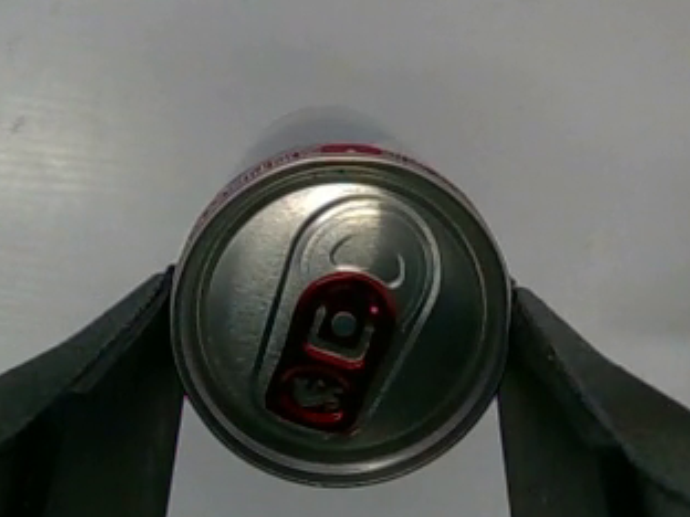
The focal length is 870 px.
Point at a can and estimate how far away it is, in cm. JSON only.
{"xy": [339, 292], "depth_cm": 12.8}
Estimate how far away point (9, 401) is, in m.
0.09
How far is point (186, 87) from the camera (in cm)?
42.8
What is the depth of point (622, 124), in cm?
50.5
